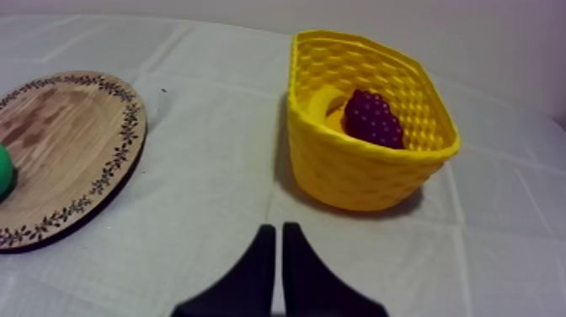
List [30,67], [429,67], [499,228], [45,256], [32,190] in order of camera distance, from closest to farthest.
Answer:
1. [45,256]
2. [32,190]
3. [499,228]
4. [30,67]
5. [429,67]

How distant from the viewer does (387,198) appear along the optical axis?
0.310 metres

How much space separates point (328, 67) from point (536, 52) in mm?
522

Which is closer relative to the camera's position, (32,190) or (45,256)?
(45,256)

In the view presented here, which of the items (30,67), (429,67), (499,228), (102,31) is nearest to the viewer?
(499,228)

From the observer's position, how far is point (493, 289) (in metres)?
0.293

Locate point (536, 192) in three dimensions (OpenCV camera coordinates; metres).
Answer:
(0.396, 0.054, 0.424)

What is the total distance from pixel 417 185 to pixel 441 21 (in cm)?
42.2

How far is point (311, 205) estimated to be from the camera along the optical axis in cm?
33.6

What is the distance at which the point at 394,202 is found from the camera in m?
0.329

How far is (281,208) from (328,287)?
253 millimetres

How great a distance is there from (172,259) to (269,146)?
177mm

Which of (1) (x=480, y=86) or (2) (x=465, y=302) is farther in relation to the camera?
(1) (x=480, y=86)

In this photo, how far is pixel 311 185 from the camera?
31.8 centimetres

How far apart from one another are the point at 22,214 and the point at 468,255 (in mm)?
482

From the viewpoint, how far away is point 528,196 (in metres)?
0.413

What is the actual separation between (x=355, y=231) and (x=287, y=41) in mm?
403

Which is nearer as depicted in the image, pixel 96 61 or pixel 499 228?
pixel 499 228

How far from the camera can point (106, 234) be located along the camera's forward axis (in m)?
0.266

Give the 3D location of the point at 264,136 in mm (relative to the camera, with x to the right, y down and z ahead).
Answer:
(-34, -28, 395)

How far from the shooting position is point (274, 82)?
482mm

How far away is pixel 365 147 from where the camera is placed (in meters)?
0.254

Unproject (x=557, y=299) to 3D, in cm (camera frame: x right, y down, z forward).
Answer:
(33.7, 17.8, 28.8)
